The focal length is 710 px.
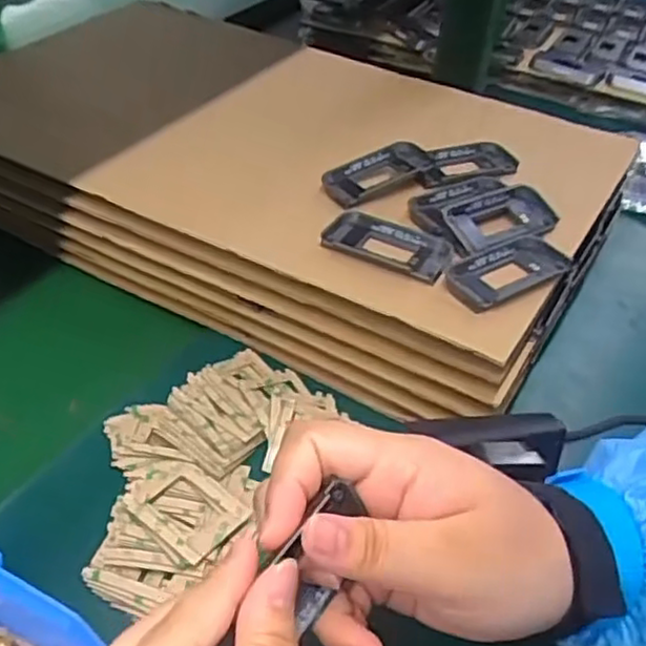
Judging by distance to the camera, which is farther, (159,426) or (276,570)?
(159,426)

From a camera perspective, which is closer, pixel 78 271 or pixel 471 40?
pixel 78 271

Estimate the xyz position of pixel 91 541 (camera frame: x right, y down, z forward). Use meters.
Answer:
(-0.118, 0.112, 0.356)

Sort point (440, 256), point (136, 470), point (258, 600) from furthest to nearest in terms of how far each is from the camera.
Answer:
point (440, 256), point (136, 470), point (258, 600)

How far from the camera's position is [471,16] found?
59.1cm

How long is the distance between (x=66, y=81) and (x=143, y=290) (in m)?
0.382

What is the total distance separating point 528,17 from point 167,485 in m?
0.723

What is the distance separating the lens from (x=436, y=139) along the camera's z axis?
0.553 m

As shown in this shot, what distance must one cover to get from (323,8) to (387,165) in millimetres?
463

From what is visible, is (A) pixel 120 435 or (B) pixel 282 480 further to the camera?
(A) pixel 120 435

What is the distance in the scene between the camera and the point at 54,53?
739 mm

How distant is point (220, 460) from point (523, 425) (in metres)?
0.163

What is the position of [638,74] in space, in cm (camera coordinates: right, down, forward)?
(31.8, -25.1, 73.3)

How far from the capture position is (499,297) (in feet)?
1.301

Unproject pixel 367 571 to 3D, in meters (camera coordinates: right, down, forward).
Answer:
(0.015, 0.083, 0.235)

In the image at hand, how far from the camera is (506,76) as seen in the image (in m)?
0.759

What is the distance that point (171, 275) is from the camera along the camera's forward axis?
0.474 meters

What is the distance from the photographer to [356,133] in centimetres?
53.0

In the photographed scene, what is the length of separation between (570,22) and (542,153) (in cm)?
37.3

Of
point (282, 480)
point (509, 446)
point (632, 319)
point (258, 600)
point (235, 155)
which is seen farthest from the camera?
point (632, 319)

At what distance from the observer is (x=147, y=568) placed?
338 mm

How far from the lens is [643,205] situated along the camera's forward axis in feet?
1.963

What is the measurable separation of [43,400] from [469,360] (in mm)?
295
